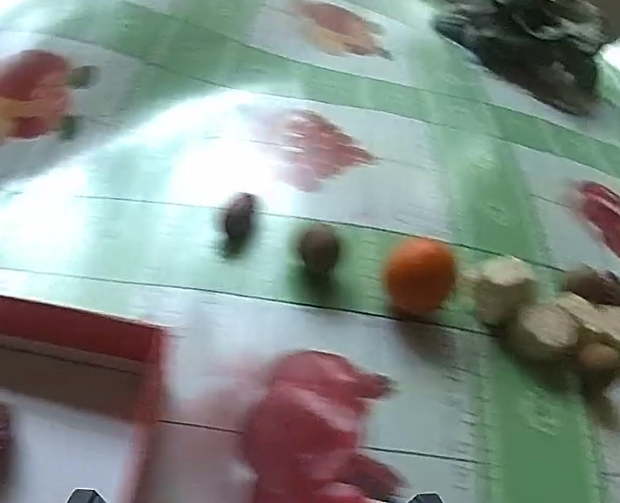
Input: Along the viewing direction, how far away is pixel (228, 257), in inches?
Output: 10.6 inches
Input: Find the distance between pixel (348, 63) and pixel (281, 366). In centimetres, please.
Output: 31.1 centimetres
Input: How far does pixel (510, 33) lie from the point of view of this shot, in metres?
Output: 0.510 metres
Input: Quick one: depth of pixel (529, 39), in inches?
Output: 19.9 inches
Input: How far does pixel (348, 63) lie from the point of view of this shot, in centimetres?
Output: 45.8 centimetres
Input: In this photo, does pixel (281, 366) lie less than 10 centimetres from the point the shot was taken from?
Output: No
